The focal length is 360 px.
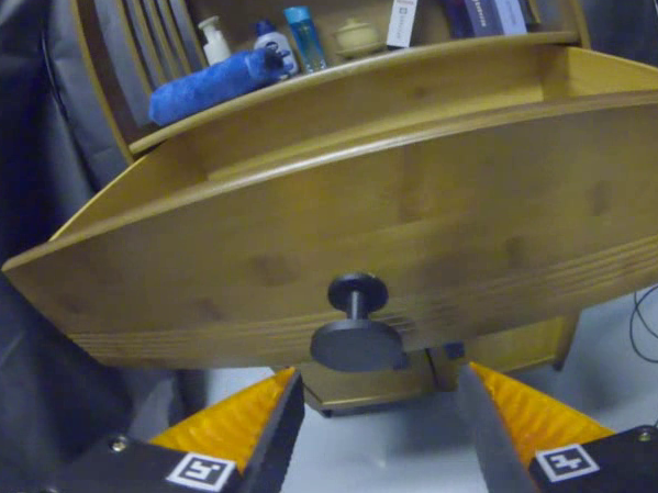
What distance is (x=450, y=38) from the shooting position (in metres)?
0.537

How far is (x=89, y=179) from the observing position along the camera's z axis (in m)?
0.689

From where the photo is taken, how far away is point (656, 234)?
121 mm

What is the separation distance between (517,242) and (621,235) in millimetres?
56

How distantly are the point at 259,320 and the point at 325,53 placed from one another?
612 mm

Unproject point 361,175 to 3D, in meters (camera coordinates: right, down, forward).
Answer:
(0.011, -0.028, 0.122)

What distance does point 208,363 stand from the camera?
20.6 cm

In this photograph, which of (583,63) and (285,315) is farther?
(583,63)

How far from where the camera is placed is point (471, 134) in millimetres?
108

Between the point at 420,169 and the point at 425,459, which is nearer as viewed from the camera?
the point at 420,169

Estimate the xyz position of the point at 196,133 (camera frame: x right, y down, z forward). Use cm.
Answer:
(-17.9, -16.7, 42.9)

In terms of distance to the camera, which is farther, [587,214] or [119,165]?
[119,165]

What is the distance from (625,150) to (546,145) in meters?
0.039

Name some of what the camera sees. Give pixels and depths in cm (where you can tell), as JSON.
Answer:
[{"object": "small pale jar", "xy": [357, 36], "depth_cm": 47.9}, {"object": "roll stand small bottles", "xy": [283, 41], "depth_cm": 52.2}, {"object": "drawer", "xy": [415, 214], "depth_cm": 13.0}, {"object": "knob", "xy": [358, 329]}, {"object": "floor", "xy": [371, 478], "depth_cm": 34.8}, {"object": "blue cloth roll", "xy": [212, 85], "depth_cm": 37.2}]

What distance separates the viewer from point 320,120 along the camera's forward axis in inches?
16.36

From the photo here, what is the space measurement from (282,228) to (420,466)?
0.390 m

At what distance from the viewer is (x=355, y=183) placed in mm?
125

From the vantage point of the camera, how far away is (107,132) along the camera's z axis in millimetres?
659
